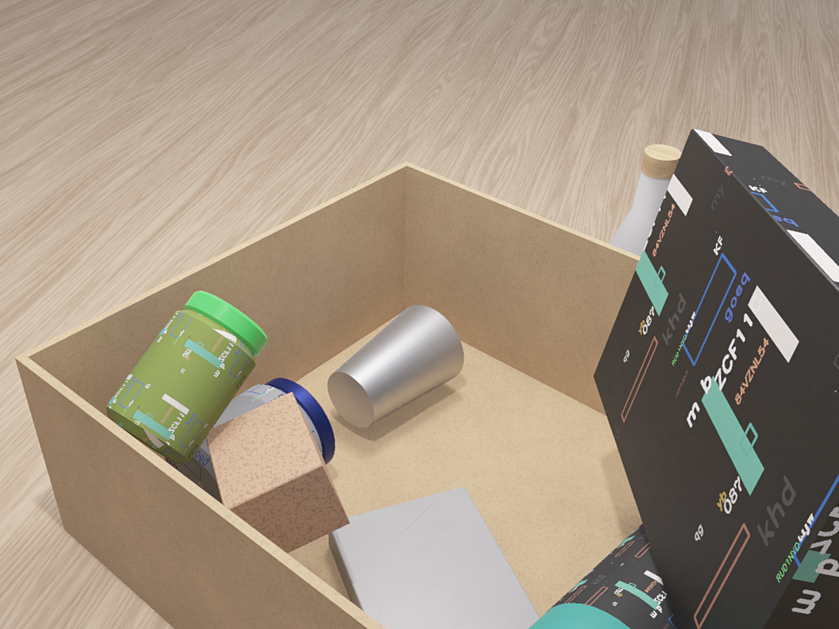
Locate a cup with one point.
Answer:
(396, 366)

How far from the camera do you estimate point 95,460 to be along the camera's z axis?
1.974ft

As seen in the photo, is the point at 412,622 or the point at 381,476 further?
the point at 381,476

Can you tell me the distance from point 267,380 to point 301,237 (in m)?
0.136

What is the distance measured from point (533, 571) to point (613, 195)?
24.60 inches

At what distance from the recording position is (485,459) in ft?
2.580

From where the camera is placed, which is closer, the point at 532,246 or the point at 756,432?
the point at 756,432

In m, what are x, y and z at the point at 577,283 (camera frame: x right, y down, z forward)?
(0.135, -0.026, 0.790)

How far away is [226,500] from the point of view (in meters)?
0.567

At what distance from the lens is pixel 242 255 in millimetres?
738

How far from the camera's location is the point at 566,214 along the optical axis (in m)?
1.141

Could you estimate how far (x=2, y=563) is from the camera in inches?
27.07

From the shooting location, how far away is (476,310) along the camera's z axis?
2.911ft

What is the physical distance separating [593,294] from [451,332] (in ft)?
0.423

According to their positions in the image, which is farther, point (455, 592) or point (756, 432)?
point (455, 592)

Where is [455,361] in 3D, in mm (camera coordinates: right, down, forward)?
(33, 42, 825)

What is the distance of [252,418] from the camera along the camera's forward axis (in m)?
0.623

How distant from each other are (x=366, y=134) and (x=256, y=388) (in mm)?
670
